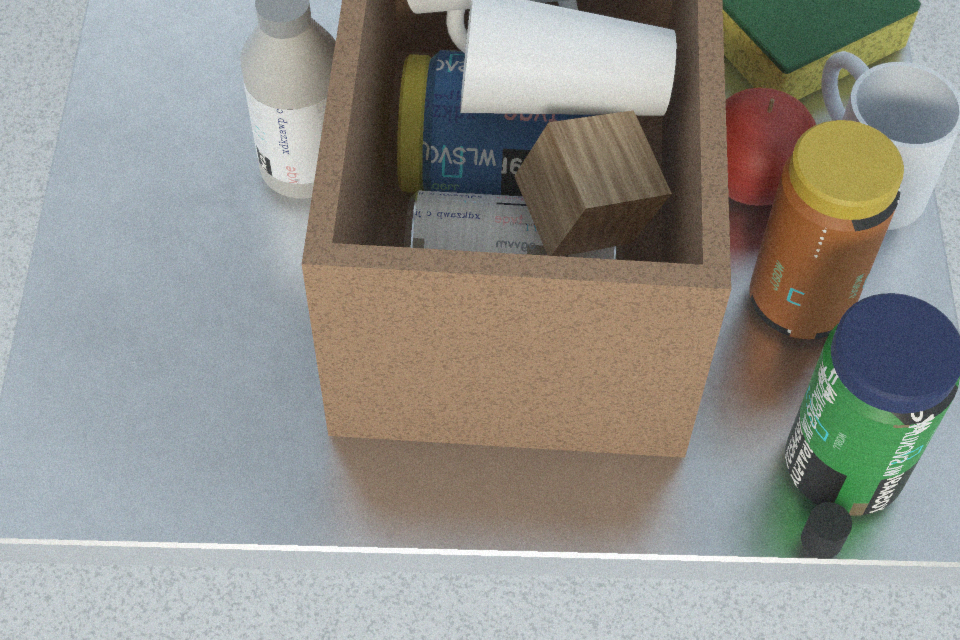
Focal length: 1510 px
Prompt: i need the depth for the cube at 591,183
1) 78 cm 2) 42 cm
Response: 1) 78 cm

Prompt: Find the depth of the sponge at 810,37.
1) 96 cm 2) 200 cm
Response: 1) 96 cm

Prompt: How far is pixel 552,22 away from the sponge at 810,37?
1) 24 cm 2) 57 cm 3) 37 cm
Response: 1) 24 cm

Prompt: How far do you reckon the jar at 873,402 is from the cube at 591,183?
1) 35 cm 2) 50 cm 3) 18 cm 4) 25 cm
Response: 3) 18 cm

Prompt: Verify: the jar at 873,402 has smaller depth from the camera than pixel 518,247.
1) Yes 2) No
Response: 1) Yes

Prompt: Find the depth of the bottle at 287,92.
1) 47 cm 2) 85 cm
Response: 2) 85 cm

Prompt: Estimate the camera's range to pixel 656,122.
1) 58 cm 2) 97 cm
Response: 2) 97 cm

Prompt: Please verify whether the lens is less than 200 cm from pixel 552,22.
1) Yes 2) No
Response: 1) Yes

